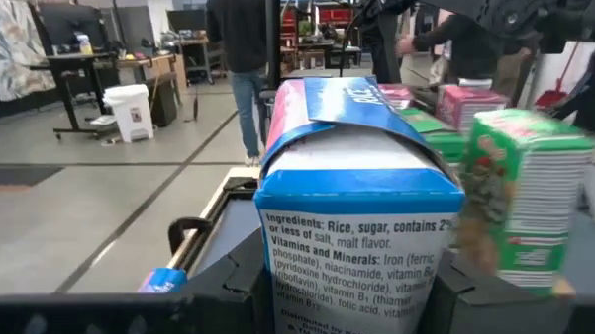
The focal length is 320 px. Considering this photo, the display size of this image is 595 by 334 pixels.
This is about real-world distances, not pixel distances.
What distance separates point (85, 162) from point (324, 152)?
3.882 m

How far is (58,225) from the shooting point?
223.3cm

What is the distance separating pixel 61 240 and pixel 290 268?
2560 millimetres

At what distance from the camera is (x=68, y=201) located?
2560 mm

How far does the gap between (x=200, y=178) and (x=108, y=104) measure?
173.0 cm

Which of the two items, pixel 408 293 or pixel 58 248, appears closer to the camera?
pixel 408 293

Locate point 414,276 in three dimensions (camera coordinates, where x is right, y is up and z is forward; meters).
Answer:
(0.023, -0.022, 0.063)

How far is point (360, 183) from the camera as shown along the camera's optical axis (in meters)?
0.060

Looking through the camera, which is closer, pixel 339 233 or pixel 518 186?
pixel 339 233

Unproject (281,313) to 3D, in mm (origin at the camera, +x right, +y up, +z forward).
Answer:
(-4, -35, 75)

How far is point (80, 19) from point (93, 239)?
2.987 metres

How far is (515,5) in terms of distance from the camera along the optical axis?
431 millimetres

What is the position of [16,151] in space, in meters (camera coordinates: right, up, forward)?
(-3.150, 0.171, 3.599)

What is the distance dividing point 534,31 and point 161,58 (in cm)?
529.1

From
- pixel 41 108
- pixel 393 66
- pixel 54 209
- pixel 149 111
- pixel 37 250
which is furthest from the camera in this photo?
pixel 41 108

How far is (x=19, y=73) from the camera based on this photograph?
491.8cm

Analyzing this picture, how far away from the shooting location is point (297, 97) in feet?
0.311

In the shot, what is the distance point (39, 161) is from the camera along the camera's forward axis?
10.962ft

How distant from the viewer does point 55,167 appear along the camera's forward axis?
320.1 cm

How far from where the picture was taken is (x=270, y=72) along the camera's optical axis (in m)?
1.148

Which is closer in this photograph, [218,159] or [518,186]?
[518,186]

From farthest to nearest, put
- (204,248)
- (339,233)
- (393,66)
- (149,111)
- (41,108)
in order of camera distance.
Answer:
(41,108) > (149,111) > (393,66) > (204,248) > (339,233)

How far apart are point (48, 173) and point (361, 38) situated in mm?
3496
